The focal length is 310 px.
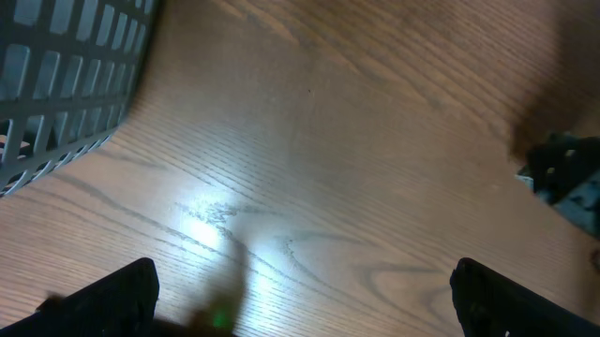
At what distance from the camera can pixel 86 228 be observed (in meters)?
0.354

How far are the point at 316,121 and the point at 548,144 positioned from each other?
237 mm

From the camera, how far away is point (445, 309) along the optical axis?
0.414 metres

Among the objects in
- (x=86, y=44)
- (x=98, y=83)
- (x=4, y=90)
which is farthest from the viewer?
(x=98, y=83)

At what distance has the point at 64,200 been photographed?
344 mm

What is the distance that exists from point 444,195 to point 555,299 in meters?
0.239

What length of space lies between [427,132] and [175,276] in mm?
352

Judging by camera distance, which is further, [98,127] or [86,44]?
[98,127]

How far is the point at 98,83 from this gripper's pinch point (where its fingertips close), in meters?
0.217

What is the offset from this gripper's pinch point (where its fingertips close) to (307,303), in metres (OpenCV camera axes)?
(0.007, 0.142, 0.302)

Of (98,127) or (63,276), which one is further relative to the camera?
(63,276)

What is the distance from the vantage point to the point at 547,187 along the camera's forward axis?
10.59 inches

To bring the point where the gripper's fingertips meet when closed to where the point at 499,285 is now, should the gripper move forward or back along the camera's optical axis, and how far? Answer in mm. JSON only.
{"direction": "back", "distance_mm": 21}

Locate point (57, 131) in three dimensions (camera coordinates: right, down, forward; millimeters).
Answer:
(-154, -24, 189)

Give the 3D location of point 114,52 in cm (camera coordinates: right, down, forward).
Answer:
(-14.2, -8.8, 22.8)

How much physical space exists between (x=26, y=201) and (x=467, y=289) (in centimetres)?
44.2

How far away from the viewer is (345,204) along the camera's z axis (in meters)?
0.369

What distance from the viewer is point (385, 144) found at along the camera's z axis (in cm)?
35.6

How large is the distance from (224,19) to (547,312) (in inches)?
13.34

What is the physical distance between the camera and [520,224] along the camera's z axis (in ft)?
1.288

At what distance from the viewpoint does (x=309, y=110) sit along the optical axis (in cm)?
34.1

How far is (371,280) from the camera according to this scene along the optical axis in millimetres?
396

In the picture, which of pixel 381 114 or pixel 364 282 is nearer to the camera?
pixel 381 114

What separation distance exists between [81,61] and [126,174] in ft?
0.603

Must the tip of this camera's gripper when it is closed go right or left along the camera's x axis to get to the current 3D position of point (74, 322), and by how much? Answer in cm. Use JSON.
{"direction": "left", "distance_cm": 4.9}

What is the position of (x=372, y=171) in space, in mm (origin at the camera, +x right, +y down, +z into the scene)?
(83, 3, 363)

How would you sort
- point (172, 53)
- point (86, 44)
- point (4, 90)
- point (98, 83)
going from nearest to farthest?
point (4, 90) < point (86, 44) < point (98, 83) < point (172, 53)
